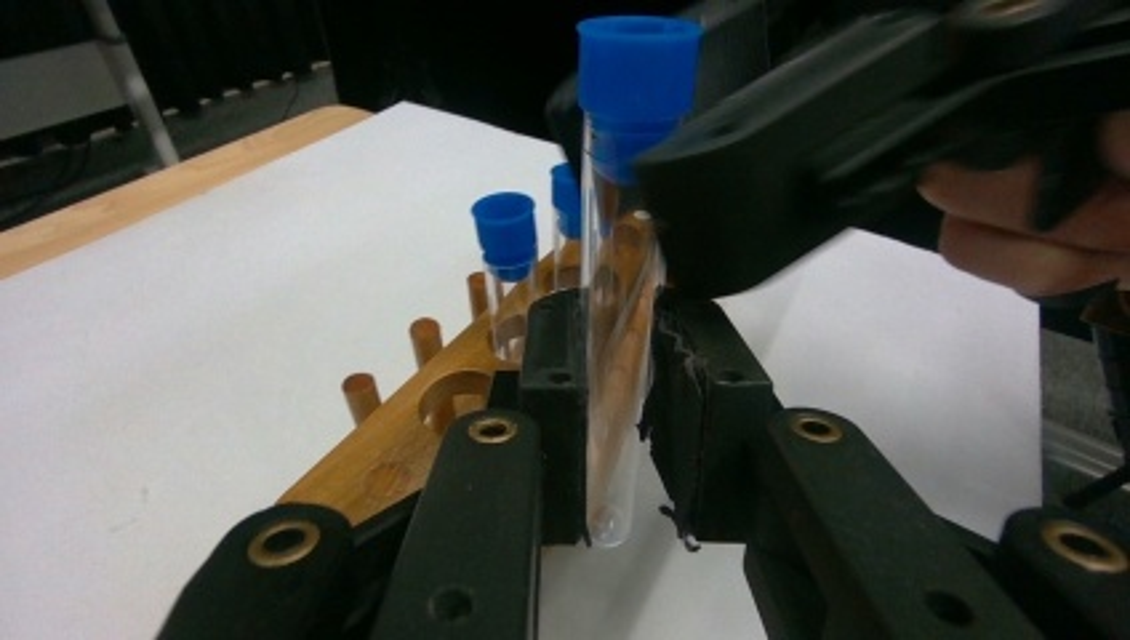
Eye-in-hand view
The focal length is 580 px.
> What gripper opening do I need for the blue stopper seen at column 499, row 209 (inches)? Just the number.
0.6
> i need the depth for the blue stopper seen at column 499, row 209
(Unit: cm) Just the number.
14.9
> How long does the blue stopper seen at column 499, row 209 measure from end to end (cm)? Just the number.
2.3
